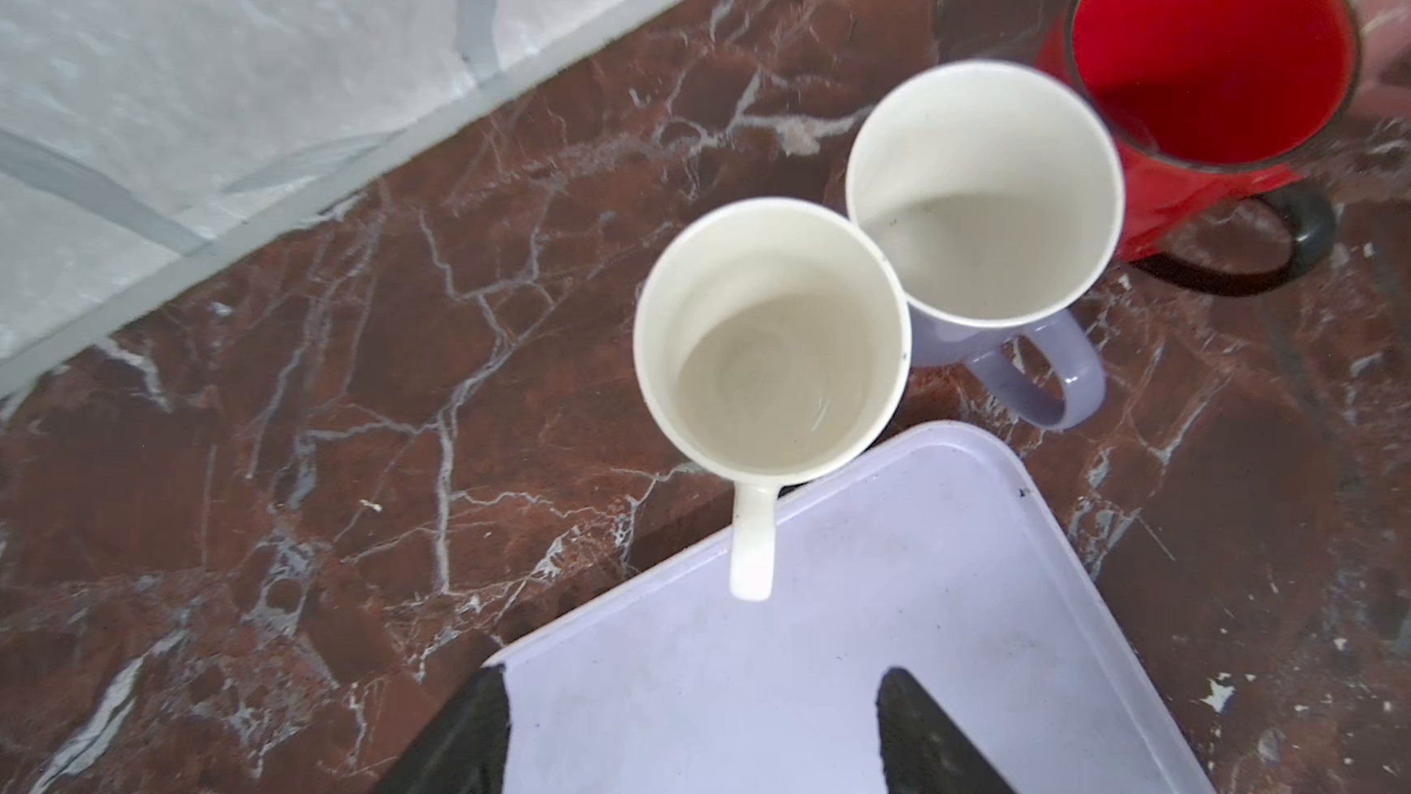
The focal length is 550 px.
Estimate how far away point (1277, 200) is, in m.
0.176
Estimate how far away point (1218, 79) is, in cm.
20.7
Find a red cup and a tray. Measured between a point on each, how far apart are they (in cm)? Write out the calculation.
Red cup: at (1210, 33), depth ≈ 20.0 cm
Tray: at (694, 760), depth ≈ 23.8 cm
Offset in the image plane ≈ 33.1 cm
Depth offset = 23.8 - 20.0 = 3.8 cm
Distance = sqrt(offset in the image plane^2 + depth offset^2) = sqrt(33.1^2 + 3.8^2) = 33.3 cm
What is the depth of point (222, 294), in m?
0.308
